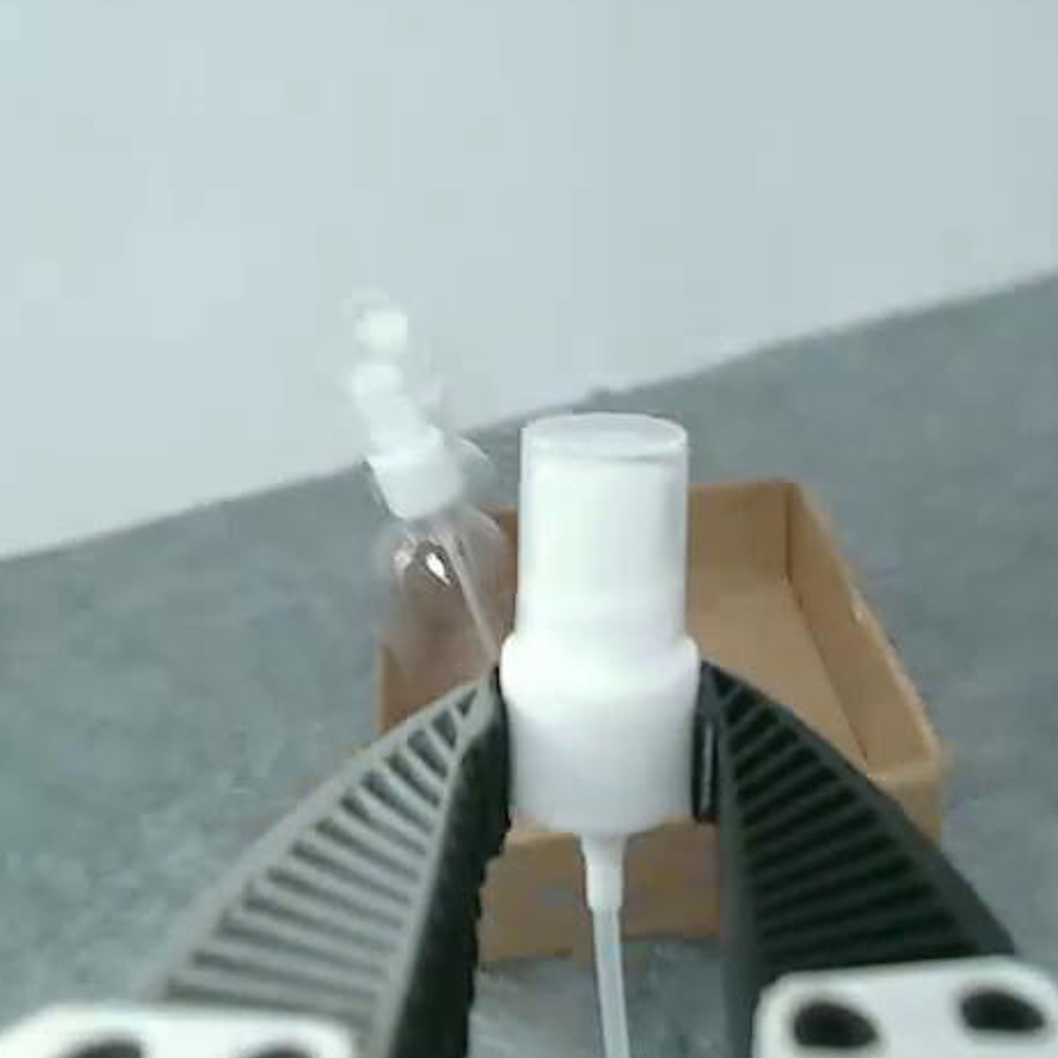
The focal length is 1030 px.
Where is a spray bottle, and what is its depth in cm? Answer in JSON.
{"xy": [596, 670], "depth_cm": 11.8}
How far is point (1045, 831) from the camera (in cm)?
29.9
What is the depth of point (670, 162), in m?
0.528
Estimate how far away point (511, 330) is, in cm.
56.0
